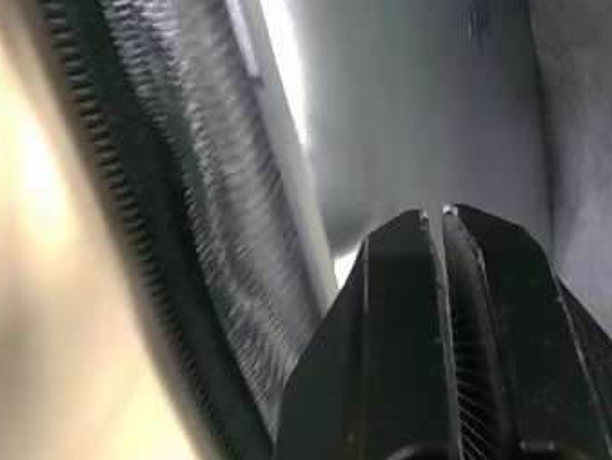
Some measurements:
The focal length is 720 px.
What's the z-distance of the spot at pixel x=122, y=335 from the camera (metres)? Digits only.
0.103
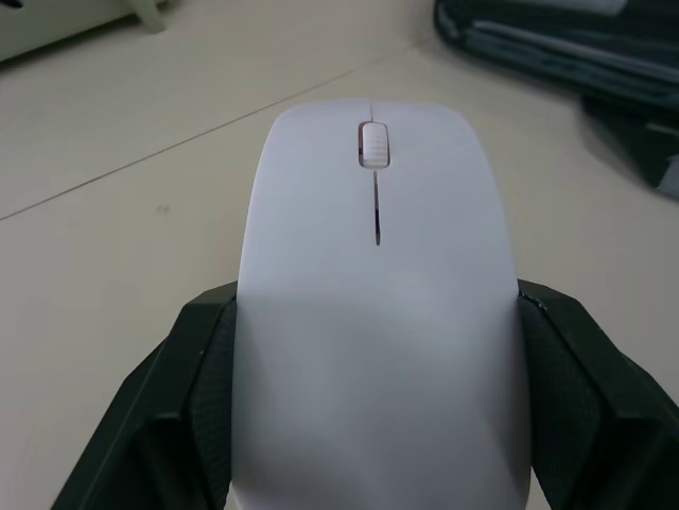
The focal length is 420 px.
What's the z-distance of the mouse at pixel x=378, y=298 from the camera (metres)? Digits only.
0.080
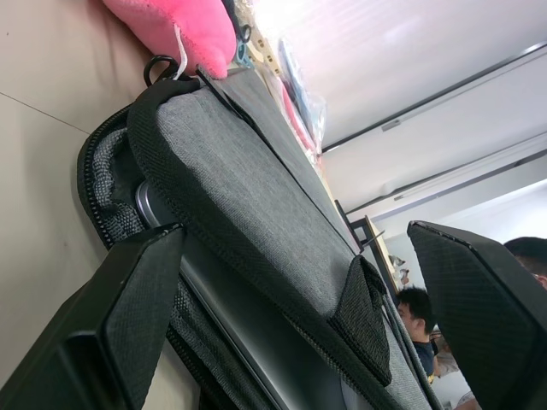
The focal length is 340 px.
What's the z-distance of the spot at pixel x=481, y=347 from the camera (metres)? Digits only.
0.069
